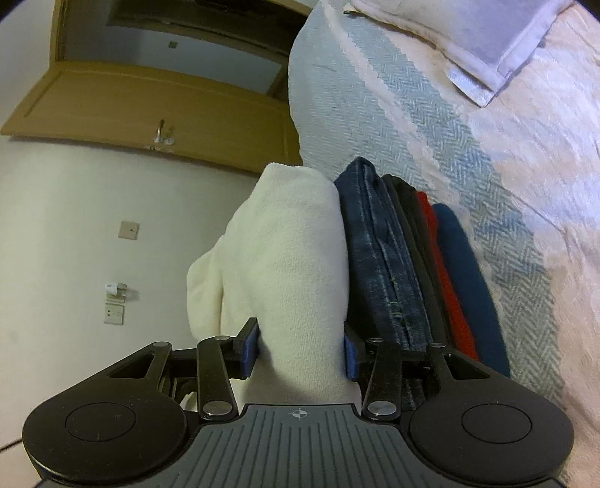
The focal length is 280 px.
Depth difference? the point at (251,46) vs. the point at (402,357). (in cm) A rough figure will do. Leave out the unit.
208
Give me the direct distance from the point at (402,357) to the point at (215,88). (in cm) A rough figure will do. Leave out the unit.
203
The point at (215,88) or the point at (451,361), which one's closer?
point at (451,361)
